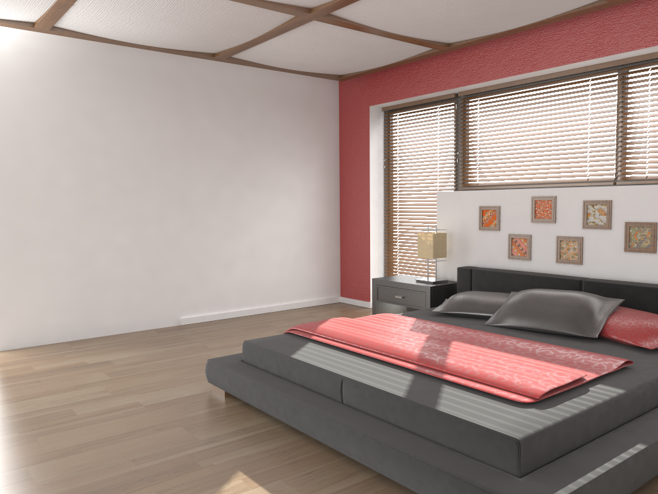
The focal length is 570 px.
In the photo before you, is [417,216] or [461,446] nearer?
[461,446]

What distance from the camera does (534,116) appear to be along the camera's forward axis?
460cm

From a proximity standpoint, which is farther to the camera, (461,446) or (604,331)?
(604,331)

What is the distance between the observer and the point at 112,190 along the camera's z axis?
4815 mm

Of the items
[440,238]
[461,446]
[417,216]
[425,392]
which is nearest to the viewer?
[461,446]

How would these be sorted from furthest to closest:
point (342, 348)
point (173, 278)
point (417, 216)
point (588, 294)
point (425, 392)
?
point (417, 216) > point (173, 278) > point (588, 294) > point (342, 348) > point (425, 392)

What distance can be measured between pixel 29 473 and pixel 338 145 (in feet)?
15.2

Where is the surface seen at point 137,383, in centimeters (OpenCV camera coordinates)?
(-119, 84, 354)

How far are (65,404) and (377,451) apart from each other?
1.91 m

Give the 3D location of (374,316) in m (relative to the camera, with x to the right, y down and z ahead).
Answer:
(0.31, 0.47, 3.84)

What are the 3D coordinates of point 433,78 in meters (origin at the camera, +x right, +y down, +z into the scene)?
(0.95, -1.54, 5.19)

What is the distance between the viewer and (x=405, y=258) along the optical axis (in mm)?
5857

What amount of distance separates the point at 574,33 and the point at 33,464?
4272 mm

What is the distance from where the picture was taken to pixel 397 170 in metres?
5.87

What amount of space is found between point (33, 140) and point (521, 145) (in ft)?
12.8

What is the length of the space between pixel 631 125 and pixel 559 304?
1.59m

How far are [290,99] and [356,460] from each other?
14.1ft

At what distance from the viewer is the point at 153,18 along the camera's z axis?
148 inches

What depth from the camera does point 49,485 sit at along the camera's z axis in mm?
2245

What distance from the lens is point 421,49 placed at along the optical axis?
478 centimetres

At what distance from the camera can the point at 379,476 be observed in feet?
7.52

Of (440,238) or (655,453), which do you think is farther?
(440,238)

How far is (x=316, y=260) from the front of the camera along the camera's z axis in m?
6.18
